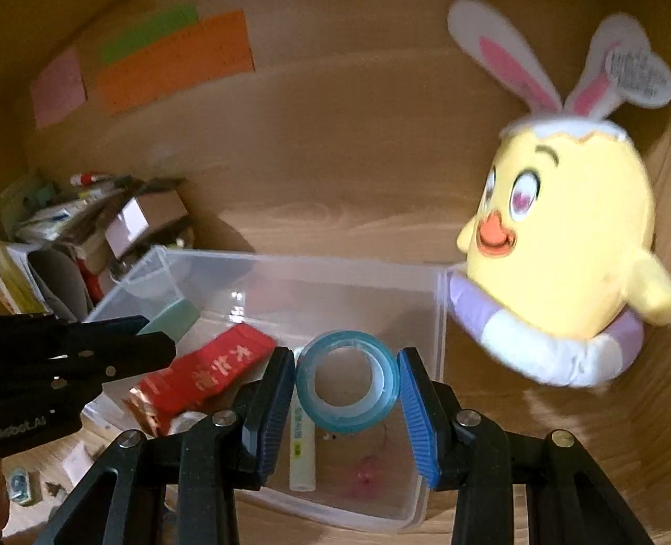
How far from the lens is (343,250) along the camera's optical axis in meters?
0.34

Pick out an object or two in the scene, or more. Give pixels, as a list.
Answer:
- blue tape roll (347,382)

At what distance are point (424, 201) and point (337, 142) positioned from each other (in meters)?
0.10

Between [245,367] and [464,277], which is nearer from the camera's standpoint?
[464,277]

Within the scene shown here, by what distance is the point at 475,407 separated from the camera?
0.20 metres

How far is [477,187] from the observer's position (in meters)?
0.27

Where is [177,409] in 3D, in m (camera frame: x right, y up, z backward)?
(-0.112, -0.096, -0.193)

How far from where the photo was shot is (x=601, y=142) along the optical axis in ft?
0.40

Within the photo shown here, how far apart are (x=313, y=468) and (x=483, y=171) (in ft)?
0.88

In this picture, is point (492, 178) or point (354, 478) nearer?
point (354, 478)

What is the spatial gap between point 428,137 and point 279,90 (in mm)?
137

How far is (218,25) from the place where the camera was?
0.21m

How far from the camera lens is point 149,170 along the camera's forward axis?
0.32m

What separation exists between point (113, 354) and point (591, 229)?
236mm

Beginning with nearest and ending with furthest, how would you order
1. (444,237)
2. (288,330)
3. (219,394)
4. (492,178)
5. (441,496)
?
(441,496) → (492,178) → (219,394) → (288,330) → (444,237)

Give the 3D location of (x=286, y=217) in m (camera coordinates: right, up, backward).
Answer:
(-0.050, 0.057, -0.330)

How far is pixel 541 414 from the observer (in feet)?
0.58

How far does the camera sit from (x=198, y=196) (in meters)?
0.33
